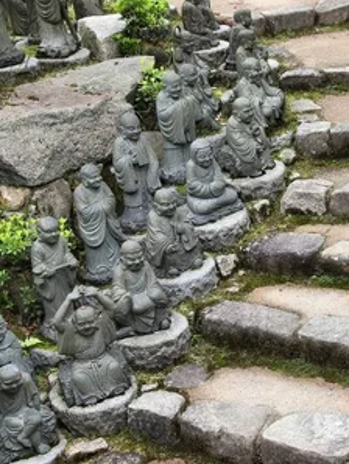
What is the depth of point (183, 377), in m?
8.508
